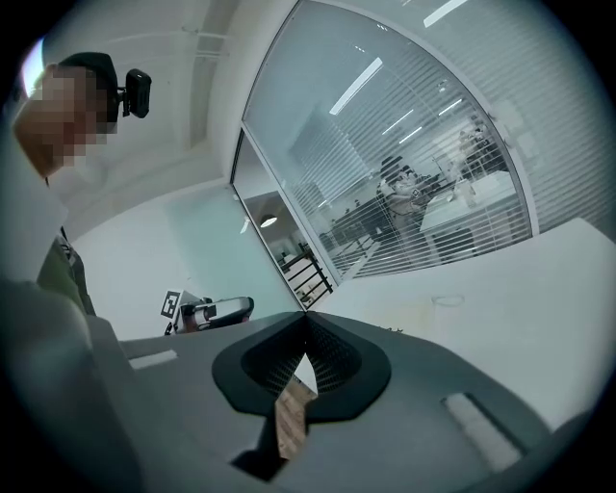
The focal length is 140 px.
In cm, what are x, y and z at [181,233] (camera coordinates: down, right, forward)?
(-10.8, -144.0, 132.9)

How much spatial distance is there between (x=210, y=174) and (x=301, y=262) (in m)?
1.88

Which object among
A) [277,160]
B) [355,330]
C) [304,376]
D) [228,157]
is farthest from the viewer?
[228,157]

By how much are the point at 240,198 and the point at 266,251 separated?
79.0 cm

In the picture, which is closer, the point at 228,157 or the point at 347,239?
the point at 347,239

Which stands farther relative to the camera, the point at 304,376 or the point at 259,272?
the point at 259,272

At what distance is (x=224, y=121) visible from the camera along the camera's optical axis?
1146mm

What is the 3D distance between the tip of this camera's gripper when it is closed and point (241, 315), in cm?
17.1

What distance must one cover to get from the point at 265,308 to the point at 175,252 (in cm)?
118.8

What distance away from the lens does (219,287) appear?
1.40 m

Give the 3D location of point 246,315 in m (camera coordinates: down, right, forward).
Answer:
(0.125, -0.108, 0.225)

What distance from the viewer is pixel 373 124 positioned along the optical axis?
0.47 metres

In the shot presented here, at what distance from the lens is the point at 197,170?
5.127 feet

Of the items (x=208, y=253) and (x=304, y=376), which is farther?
(x=208, y=253)

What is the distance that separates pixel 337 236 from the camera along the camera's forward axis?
892 millimetres

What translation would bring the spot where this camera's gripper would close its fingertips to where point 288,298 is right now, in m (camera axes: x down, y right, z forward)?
(0.630, -0.255, 1.629)

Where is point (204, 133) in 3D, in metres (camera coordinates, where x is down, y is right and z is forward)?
(-1.610, -1.536, 1.554)

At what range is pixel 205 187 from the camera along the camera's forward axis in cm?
157.5

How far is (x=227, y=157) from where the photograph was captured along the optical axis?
1420 mm

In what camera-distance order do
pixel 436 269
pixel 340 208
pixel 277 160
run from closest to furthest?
pixel 436 269
pixel 340 208
pixel 277 160

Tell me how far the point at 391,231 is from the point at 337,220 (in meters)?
0.31

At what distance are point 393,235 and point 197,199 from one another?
79.92 inches

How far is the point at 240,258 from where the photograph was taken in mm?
1589

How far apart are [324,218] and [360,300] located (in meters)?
0.52

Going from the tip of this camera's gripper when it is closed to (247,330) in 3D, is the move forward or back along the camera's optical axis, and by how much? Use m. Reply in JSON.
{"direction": "back", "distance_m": 0.035}

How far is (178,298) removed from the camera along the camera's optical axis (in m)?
0.21

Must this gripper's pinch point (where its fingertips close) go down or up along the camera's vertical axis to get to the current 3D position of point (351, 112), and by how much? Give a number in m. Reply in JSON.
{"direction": "up", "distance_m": 0.623}
